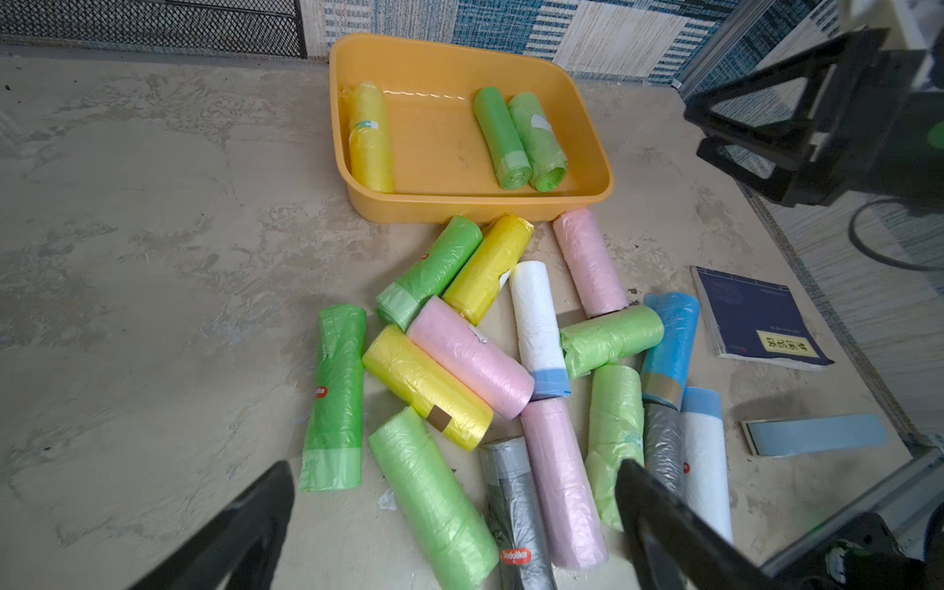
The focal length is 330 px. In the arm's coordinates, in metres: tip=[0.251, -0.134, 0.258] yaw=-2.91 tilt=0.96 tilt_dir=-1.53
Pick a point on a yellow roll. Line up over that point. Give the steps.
Yellow roll: at (457, 412)
Where the gripper would land: (394, 466)
Error right in the picture ~ 0.053 m
Error up in the picture ~ 0.040 m
Picture right, in the arm's axes = (cos(yaw), sin(yaw)) = (cos(-2.91), sin(-2.91)) = (-0.973, -0.230)
Picture up, in the arm's axes = (-sin(yaw), cos(yaw)) = (0.230, -0.973)
Move = error right * picture right + error up * picture up = 0.053 * (-0.973, -0.230) + 0.040 * (0.230, -0.973) = (-0.042, -0.051) m
Goal = tip + move = (0.251, -0.134) + (-0.042, -0.051) = (0.209, -0.185) m
Distance to move = sqrt((-0.042)**2 + (-0.051)**2) = 0.066 m
Lined up before moving (within 0.02 m)? 0.066 >= 0.02, so no
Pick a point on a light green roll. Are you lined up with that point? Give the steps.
Light green roll: at (509, 158)
Where the gripper would land: (394, 466)
Error right in the picture ~ 0.122 m
Error up in the picture ~ 0.335 m
Picture right, in the arm's axes = (cos(yaw), sin(yaw)) = (cos(-2.91), sin(-2.91)) = (-0.973, -0.230)
Picture up, in the arm's axes = (-sin(yaw), cos(yaw)) = (0.230, -0.973)
Move = error right * picture right + error up * picture up = 0.122 * (-0.973, -0.230) + 0.335 * (0.230, -0.973) = (-0.042, -0.354) m
Goal = tip + move = (0.251, -0.134) + (-0.042, -0.354) = (0.209, -0.488) m
Distance to move = sqrt((-0.042)**2 + (-0.354)**2) = 0.356 m
Lined up (within 0.02 m)? 0.356 >= 0.02, so no
